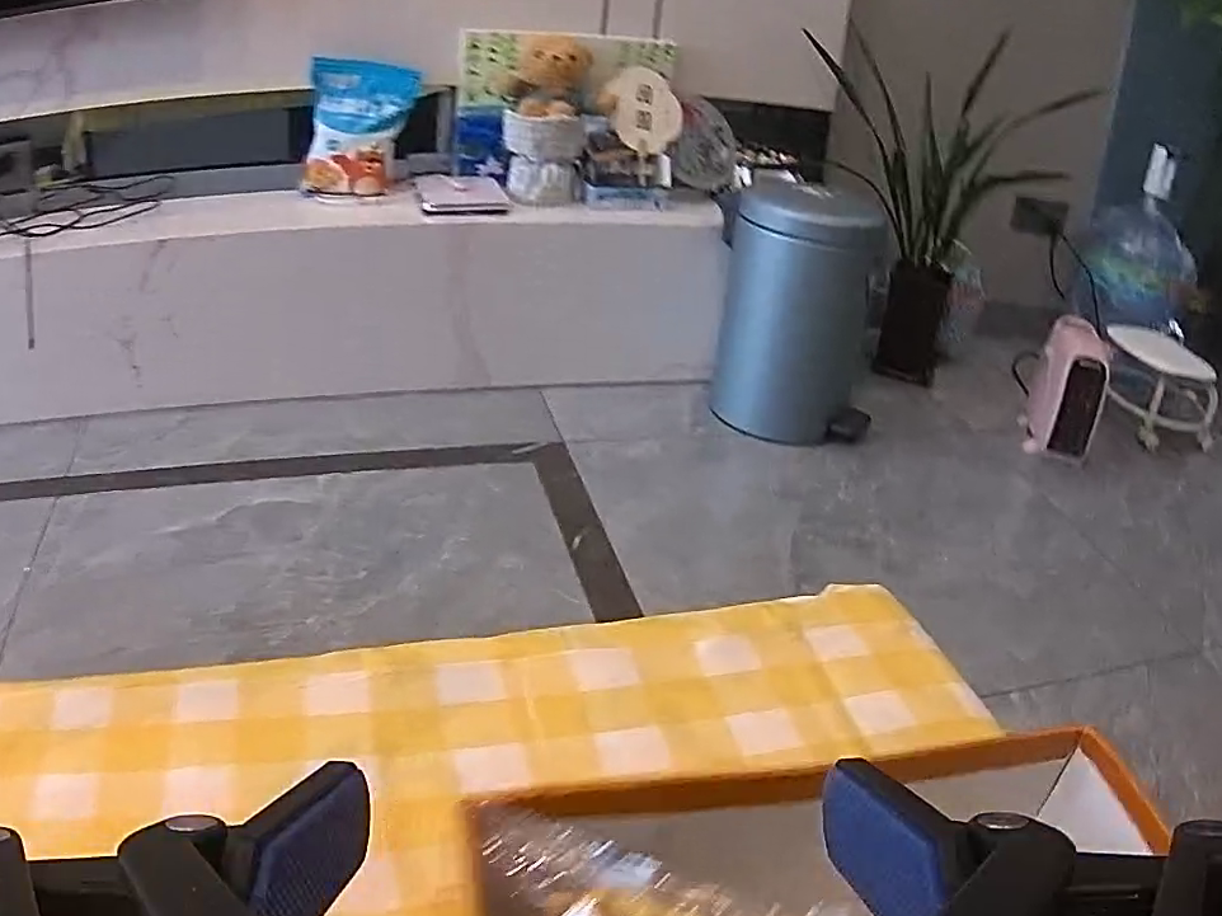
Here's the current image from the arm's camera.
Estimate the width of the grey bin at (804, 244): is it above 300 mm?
no
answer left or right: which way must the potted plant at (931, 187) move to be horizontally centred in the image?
left
